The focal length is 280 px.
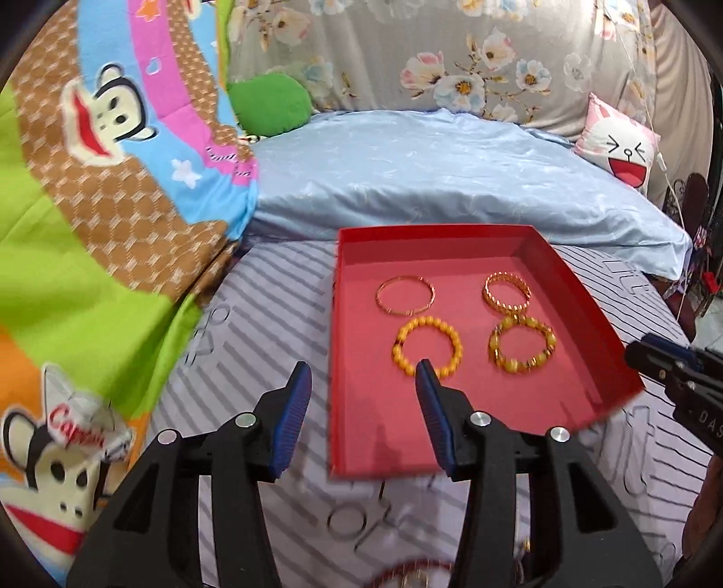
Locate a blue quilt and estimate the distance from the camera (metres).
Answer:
[452,180], 0.435 metres

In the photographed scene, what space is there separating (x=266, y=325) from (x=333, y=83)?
3.487ft

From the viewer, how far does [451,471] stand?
6.2 centimetres

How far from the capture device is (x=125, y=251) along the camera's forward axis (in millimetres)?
249

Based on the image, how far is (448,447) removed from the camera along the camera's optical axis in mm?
68

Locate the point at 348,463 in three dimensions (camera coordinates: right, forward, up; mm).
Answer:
(-9, 167, -117)

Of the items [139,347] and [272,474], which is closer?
[272,474]

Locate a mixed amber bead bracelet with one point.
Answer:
[497, 348]

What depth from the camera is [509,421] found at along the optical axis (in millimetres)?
177

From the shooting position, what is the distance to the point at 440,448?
0.241 feet

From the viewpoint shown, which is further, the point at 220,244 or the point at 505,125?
the point at 505,125

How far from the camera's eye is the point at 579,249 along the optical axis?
1.116ft

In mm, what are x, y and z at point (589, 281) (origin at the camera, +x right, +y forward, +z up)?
(312, 286, 17)

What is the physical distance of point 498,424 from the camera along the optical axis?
2.74 inches

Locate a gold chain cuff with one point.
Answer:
(488,294)

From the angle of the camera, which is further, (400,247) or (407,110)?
(407,110)

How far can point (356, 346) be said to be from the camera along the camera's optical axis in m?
0.242

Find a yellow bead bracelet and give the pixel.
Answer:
(457, 343)

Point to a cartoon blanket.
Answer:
(113, 180)

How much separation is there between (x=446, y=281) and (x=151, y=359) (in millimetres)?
342

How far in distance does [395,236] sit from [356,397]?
18.0cm

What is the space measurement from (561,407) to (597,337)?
7.7cm

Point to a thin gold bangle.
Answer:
(378, 296)
